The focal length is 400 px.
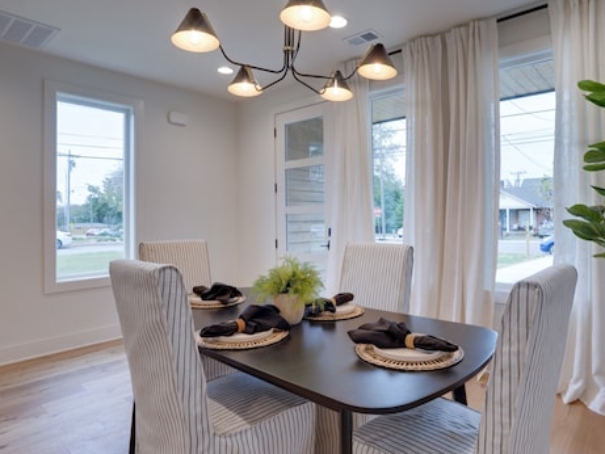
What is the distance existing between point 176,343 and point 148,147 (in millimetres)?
3603

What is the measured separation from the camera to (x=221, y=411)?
145 centimetres

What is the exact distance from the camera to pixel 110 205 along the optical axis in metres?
4.21

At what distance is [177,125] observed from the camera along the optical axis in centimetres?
457

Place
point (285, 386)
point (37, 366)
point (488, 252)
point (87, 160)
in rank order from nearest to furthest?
point (285, 386) → point (488, 252) → point (37, 366) → point (87, 160)

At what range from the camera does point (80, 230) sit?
158 inches

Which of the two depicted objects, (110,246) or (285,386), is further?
(110,246)

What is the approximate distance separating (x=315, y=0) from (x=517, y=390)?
56.9 inches

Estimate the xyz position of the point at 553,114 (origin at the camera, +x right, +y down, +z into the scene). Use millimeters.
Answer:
(1788, -799, 2756)

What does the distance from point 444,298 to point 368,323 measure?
5.16 ft

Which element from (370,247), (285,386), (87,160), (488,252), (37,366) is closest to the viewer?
(285,386)

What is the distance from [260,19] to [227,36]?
42 cm

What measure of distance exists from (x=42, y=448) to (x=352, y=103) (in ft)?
10.6

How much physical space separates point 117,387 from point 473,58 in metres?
3.48

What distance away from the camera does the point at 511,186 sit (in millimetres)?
2975

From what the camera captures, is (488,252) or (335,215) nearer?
(488,252)

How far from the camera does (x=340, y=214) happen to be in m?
3.71

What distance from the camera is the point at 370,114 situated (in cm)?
365

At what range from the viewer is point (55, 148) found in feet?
12.4

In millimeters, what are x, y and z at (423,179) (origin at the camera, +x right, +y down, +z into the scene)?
(963, -379, 3138)

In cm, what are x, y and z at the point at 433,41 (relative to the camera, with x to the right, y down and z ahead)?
(104, -145, 312)

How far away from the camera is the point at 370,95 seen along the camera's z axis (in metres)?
3.63

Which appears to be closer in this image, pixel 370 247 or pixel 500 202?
pixel 370 247
